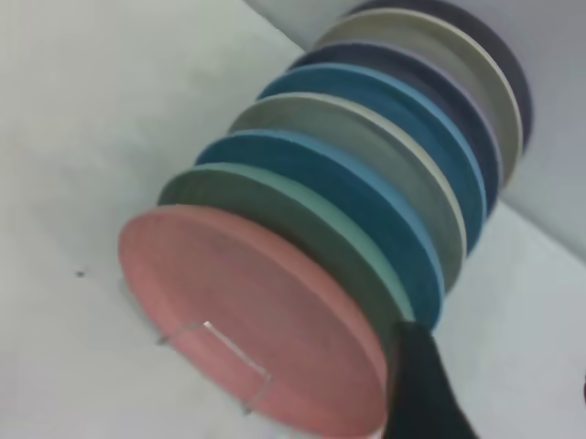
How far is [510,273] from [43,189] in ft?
1.47

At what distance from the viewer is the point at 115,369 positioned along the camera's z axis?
0.41 meters

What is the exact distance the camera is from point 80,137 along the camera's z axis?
0.47 meters

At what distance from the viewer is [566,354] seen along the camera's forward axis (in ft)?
1.82

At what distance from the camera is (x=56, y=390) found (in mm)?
397

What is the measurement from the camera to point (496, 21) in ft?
1.42

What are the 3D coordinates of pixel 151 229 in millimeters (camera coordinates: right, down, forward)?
(-83, 3, 341)

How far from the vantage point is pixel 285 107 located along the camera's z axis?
34.1 centimetres

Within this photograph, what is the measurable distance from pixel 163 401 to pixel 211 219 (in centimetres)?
18.4

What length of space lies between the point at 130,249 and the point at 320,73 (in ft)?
0.55

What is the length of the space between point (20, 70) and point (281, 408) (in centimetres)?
35.6

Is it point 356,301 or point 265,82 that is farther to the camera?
point 265,82

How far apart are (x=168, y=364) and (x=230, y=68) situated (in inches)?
11.66

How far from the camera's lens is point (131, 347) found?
425mm

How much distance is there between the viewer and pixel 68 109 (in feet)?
1.58

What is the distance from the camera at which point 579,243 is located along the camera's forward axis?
0.59 metres

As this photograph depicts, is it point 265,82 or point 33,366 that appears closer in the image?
point 33,366

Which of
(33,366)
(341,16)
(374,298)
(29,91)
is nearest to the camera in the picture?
(374,298)

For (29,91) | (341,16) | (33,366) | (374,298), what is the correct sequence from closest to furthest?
(374,298), (33,366), (29,91), (341,16)

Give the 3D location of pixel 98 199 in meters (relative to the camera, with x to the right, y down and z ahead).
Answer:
(-0.156, -0.020, 0.460)

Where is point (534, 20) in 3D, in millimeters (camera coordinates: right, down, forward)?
(183, -152, 418)

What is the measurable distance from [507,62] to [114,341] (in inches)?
14.61

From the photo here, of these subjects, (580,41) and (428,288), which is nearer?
(428,288)
